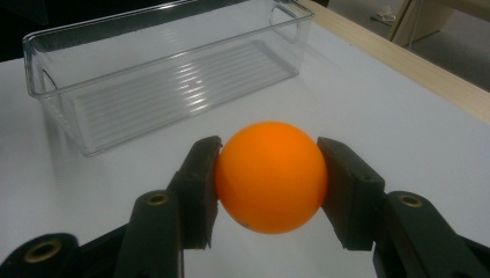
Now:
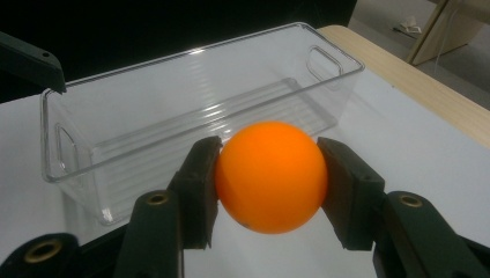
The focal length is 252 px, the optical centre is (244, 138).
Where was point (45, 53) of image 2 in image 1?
moved
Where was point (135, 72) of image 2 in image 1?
[110, 23]
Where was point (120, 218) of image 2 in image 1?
[102, 150]
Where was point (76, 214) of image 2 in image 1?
[61, 150]
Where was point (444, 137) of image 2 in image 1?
[391, 80]
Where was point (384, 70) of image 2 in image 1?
[345, 34]
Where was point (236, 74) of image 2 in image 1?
[206, 34]
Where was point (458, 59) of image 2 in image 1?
[430, 44]
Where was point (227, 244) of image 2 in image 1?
hidden
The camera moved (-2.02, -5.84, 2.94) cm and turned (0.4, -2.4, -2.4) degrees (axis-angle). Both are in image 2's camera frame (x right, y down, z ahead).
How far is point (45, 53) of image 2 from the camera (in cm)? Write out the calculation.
In image 1: it moved, so can't triangulate
Depth by eye ≈ 14.8 cm
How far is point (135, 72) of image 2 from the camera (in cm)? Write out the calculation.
In image 1: (110, 23)
Lens distortion: small
Corrected for the turn = (110, 23) rotated by (-0.4, 2.4, 2.4) degrees = (128, 22)
Parallax in y = 22 - 72 = -50 px
Pixels from centre = 22 - 138 = -116 px
Depth = (focal length * move down - pixels from centre * move ahead) / parallax = (252 * (-5.84) - (-116) * 2.94) / (-50) = (-1471.68 - (-341.04)) / (-50) = -1130.64 / (-50) = 22.6 cm
